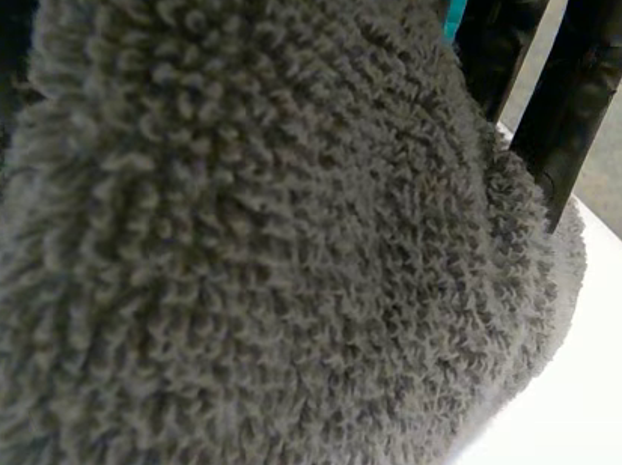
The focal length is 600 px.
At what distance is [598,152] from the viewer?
66.0 centimetres

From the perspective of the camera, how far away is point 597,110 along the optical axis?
0.115 metres

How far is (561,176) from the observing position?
0.384ft

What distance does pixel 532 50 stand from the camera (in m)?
0.729

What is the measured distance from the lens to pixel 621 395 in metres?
0.263

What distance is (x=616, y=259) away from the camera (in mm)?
516

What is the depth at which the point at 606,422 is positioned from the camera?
0.759ft
